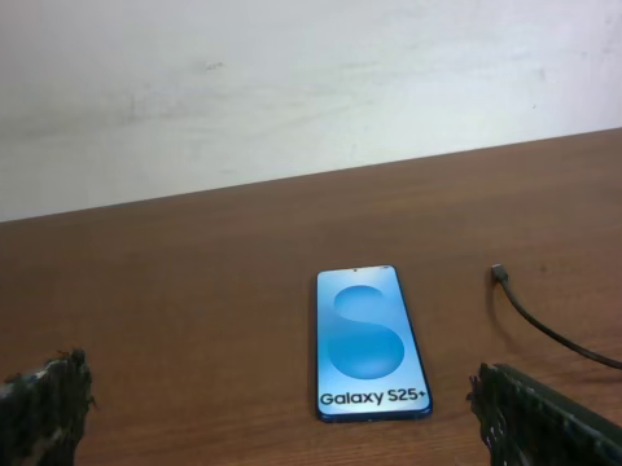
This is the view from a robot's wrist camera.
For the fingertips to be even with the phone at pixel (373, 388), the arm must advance 0.14 m.
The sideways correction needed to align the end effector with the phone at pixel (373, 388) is 0.06 m to the right.
